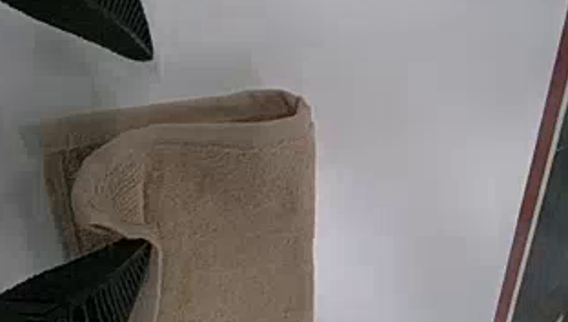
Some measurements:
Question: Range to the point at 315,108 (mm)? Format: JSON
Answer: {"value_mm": 282}

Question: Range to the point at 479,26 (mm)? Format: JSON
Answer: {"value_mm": 368}

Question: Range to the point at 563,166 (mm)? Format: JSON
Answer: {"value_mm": 2940}

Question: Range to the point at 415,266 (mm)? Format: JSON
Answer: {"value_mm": 431}

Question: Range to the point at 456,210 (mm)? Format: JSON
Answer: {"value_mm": 445}

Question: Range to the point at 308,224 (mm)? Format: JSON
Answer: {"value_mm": 293}

